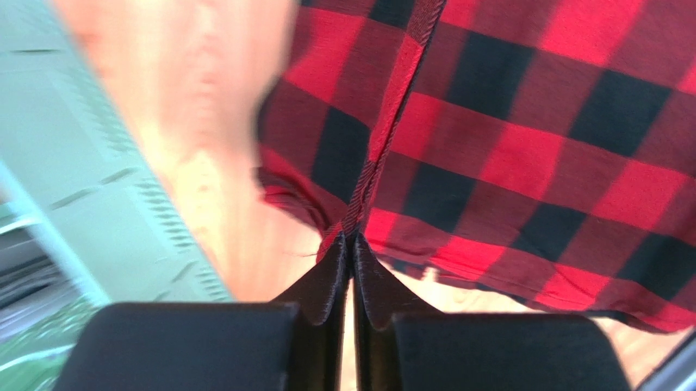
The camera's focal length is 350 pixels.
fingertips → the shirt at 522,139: 13.3 centimetres
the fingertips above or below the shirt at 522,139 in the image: below
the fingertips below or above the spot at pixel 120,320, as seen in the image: above
